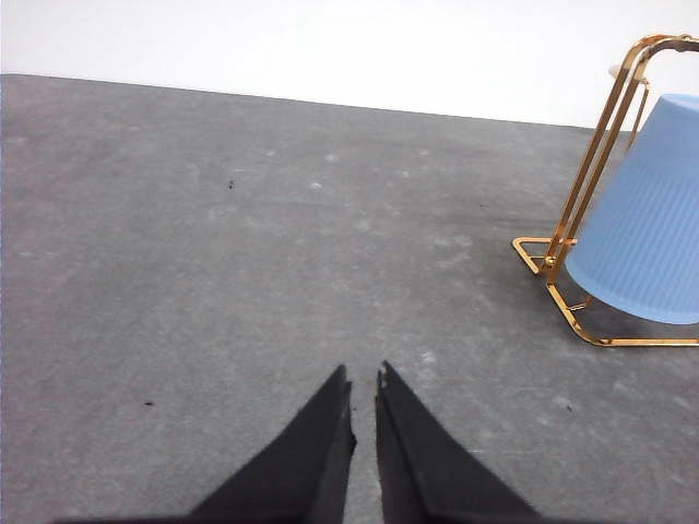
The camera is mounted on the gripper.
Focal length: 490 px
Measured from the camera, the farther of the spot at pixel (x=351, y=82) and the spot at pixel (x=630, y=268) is the spot at pixel (x=351, y=82).
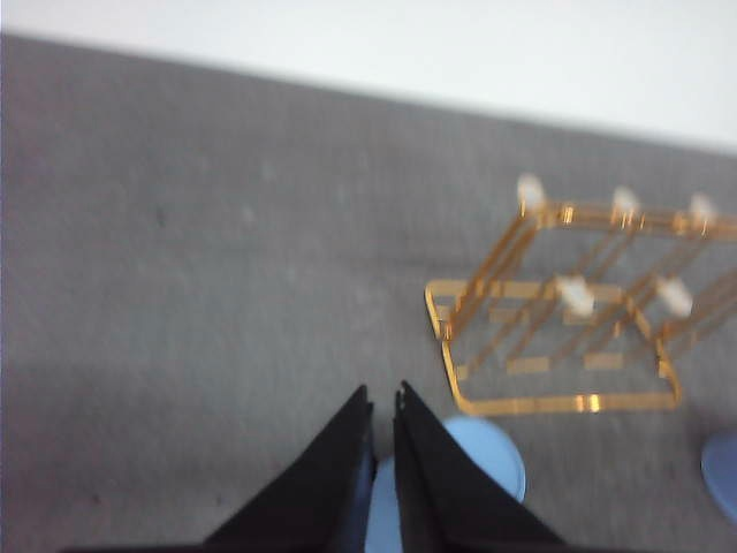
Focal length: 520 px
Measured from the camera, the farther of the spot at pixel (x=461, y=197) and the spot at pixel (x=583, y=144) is the spot at pixel (x=583, y=144).
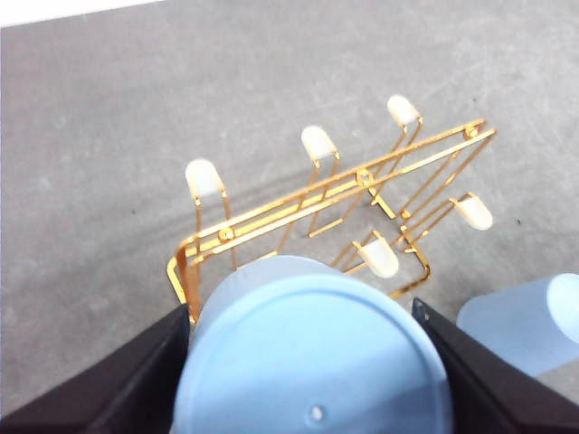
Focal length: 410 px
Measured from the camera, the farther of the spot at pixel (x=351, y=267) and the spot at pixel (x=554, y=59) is the spot at pixel (x=554, y=59).
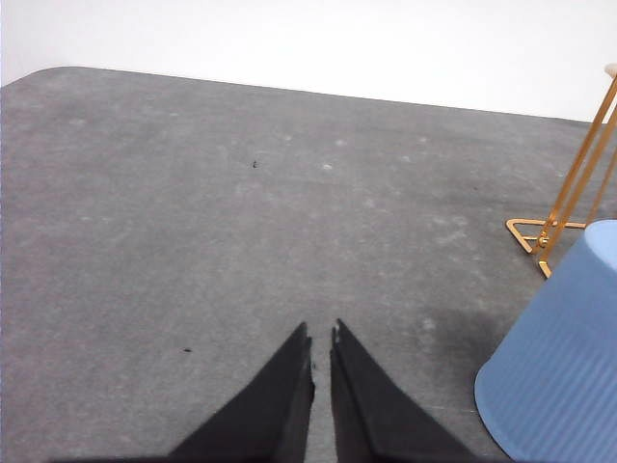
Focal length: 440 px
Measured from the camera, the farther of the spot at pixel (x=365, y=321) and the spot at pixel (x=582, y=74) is the spot at pixel (x=582, y=74).
